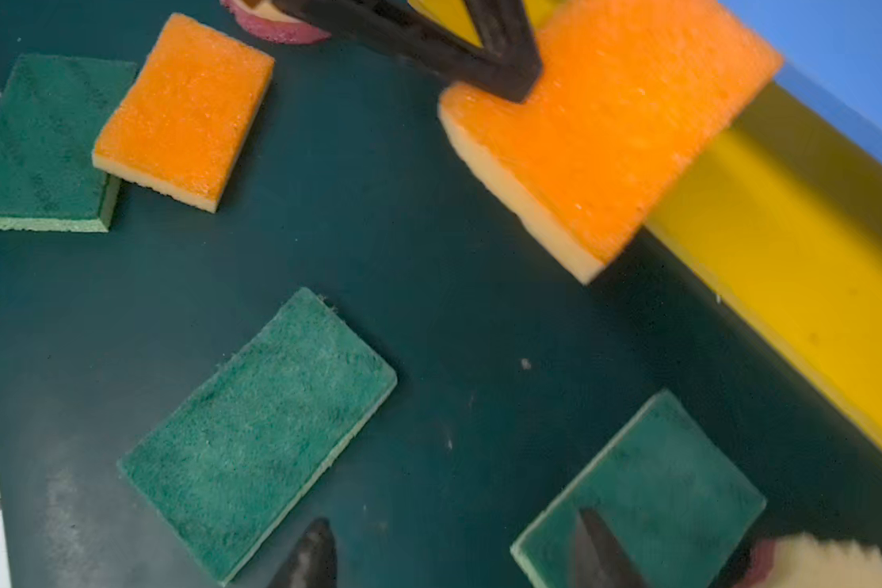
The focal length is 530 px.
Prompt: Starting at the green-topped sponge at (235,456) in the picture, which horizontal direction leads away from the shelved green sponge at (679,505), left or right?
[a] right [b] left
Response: b

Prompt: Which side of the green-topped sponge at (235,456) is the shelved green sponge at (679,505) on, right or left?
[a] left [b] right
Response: b

